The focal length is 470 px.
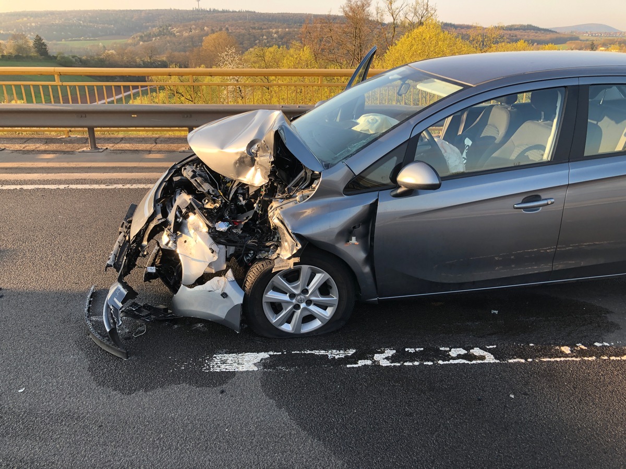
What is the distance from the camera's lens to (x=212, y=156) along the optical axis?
321 cm

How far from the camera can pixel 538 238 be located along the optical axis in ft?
10.2

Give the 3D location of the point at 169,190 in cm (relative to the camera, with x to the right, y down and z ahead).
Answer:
(-104, -32, 345)

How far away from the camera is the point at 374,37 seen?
5225 centimetres

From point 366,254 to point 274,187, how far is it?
2.57 feet

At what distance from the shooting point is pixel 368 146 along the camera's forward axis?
3.05 metres

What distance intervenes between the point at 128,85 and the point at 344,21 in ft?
166

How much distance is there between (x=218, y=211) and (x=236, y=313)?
2.40ft

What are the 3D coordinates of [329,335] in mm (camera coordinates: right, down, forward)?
(113, 695, 3242)

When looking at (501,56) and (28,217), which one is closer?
(501,56)

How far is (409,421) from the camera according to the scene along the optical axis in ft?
8.20

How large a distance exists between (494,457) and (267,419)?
115cm

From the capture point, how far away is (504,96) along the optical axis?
3074 mm

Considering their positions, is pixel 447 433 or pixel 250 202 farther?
pixel 250 202

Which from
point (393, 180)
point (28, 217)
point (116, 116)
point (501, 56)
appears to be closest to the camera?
point (393, 180)

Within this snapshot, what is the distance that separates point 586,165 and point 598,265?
0.72m

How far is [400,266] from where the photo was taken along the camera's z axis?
3098 millimetres

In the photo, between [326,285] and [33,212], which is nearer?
[326,285]

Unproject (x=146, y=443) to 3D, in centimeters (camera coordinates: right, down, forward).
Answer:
(-83, 104, 235)

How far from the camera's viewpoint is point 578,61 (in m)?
3.35

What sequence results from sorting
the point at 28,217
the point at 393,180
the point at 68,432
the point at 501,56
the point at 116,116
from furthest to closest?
1. the point at 116,116
2. the point at 28,217
3. the point at 501,56
4. the point at 393,180
5. the point at 68,432

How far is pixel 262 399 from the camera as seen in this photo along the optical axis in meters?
2.66

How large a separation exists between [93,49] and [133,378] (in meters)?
74.6
